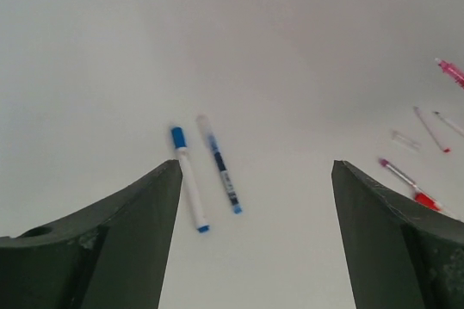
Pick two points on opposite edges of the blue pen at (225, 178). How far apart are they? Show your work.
True span ~ 14.8 cm
Edge pixels: (200, 116), (239, 212)
Apparent span = sqrt((239 - 200)**2 + (212 - 116)**2) = 104 px
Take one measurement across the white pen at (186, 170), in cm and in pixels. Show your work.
True span ~ 14.5 cm
Edge pixels: (174, 126), (203, 232)
Apparent span = sqrt((203 - 174)**2 + (232 - 126)**2) = 110 px
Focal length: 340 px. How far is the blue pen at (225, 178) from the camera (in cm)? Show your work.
Depth = focal length * true span / apparent span = 340 * 14.8 / 104 = 48.4 cm
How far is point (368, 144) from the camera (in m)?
0.50
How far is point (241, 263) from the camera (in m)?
0.40
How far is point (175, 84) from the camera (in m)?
0.50
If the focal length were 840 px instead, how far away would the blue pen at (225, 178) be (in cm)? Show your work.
Depth = focal length * true span / apparent span = 840 * 14.8 / 104 = 119.5 cm
